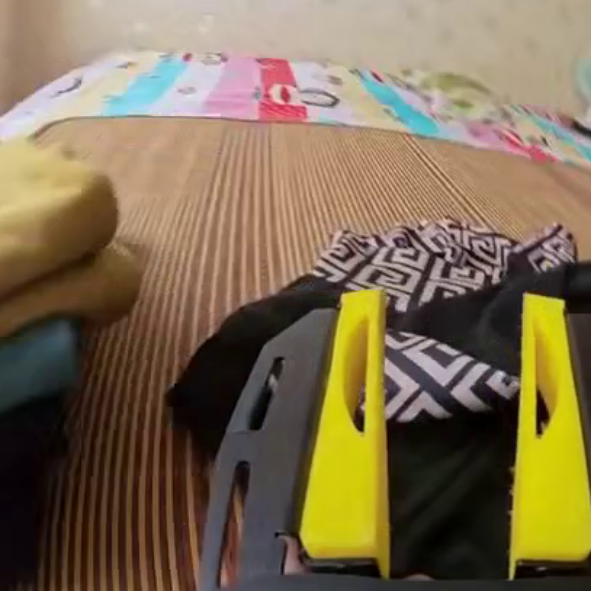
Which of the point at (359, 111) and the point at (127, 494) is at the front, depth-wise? the point at (127, 494)
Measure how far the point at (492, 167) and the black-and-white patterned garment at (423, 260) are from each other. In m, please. around 0.511 metres
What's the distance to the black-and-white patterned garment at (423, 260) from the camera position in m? around 0.408 metres
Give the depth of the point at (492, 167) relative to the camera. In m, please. around 0.769 metres
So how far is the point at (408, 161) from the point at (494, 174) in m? around 0.190 metres
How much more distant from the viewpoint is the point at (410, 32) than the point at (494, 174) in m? around 0.643 metres
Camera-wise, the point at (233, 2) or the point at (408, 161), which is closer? the point at (408, 161)
